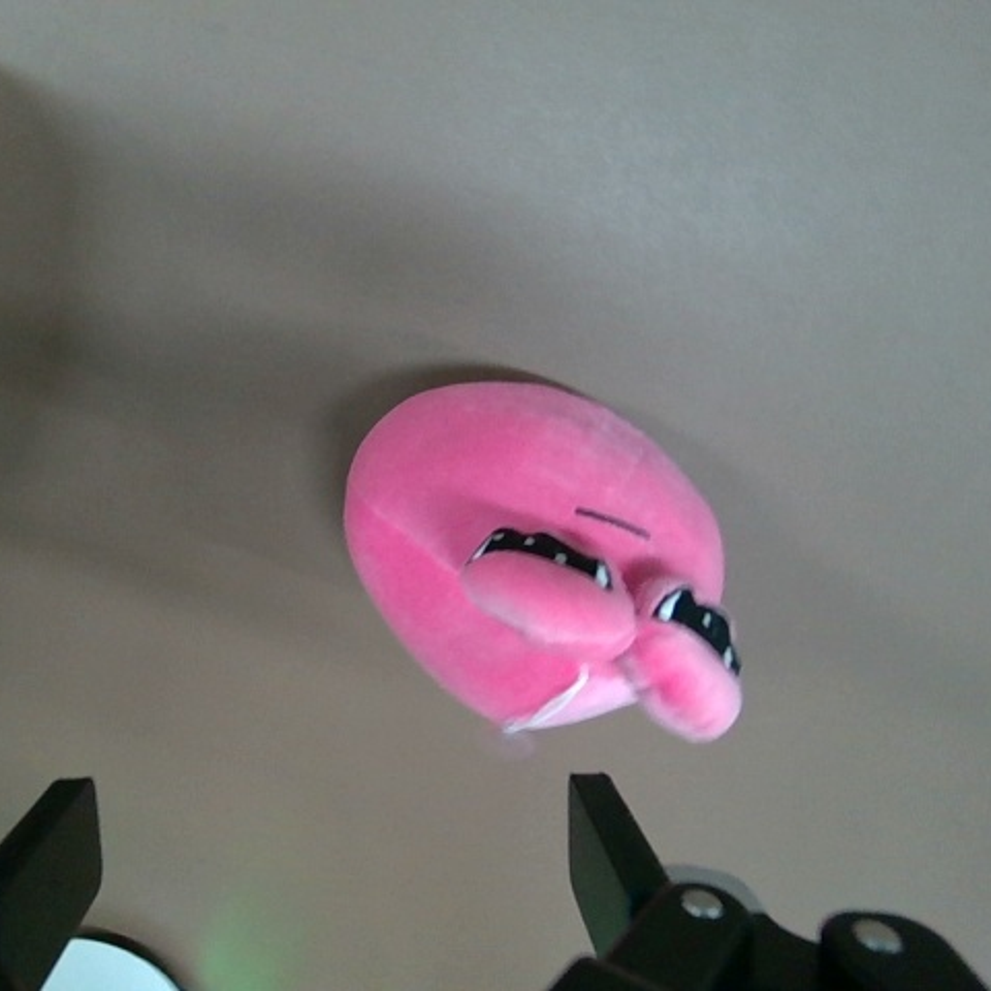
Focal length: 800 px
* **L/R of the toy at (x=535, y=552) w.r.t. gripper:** right
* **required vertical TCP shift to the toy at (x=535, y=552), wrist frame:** 0.028 m up
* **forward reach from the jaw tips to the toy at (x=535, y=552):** 0.118 m
